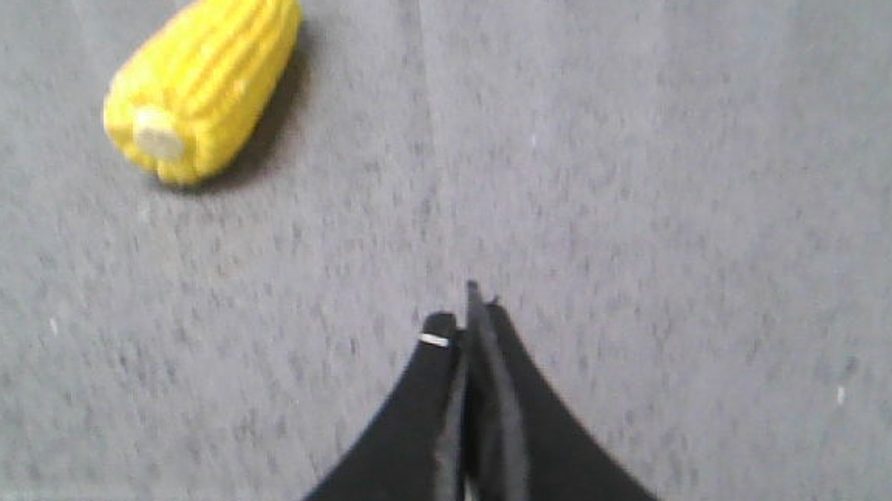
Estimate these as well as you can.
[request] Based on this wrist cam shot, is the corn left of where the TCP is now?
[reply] Yes.
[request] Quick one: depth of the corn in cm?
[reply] 27.4
